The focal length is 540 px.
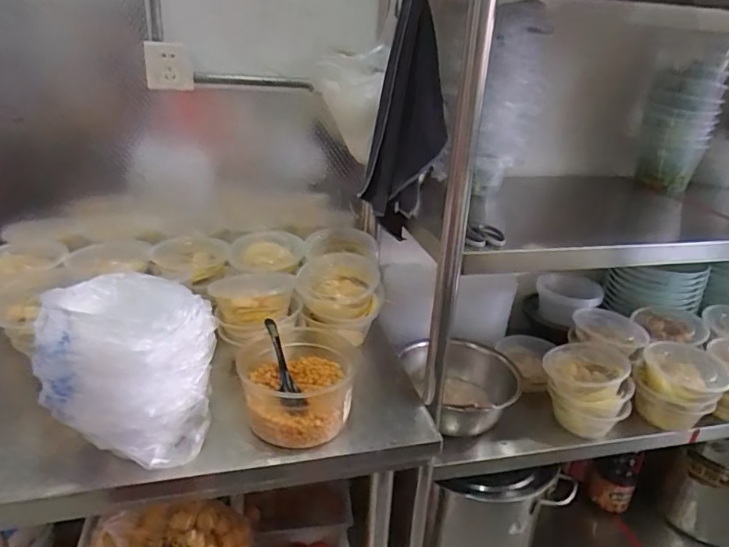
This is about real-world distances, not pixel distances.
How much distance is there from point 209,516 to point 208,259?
1.793 feet

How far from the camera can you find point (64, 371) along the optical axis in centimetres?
70.7

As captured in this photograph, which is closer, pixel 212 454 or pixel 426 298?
pixel 212 454

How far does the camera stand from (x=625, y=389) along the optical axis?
1.125 meters

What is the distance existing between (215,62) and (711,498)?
1730mm

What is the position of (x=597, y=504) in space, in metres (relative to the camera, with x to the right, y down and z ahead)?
(0.669, 0.663, 1.546)

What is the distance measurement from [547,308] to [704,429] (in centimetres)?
47.7

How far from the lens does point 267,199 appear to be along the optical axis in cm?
163.8

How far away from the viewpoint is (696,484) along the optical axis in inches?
59.05

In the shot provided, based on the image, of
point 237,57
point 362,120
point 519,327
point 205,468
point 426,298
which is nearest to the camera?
point 205,468

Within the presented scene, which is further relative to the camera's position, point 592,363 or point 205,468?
point 592,363

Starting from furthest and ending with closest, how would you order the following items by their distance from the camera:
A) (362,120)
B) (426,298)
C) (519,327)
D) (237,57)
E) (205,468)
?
(519,327) → (426,298) → (237,57) → (362,120) → (205,468)

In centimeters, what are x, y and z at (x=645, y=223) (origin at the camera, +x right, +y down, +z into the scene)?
(69.7, -12.3, 134.8)

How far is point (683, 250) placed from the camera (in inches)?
40.34

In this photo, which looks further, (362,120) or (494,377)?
(494,377)

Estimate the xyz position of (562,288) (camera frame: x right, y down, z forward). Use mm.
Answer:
(581, 45, 1590)

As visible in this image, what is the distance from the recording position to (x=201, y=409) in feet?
2.674

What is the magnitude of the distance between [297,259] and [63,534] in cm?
98.8

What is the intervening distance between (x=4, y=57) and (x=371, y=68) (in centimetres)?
92.9

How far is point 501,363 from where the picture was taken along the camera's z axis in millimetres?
1235

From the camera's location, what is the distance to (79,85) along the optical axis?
1340 mm

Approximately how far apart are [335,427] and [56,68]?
113.0 centimetres

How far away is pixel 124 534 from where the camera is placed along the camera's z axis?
1.062 meters
